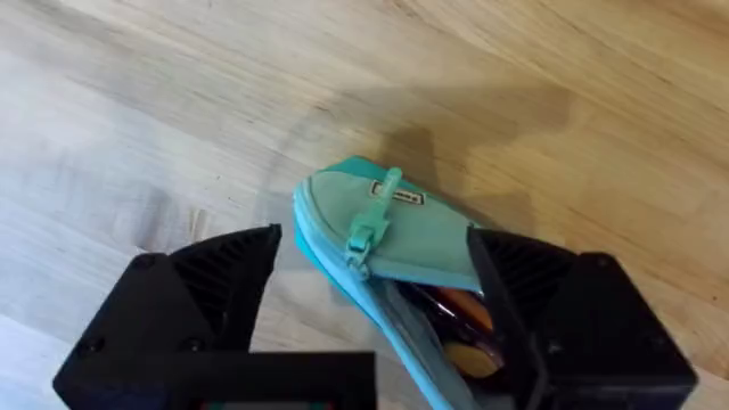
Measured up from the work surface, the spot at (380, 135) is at 0 centimetres.
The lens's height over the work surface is 29 centimetres.
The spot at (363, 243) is 9 centimetres above the work surface.
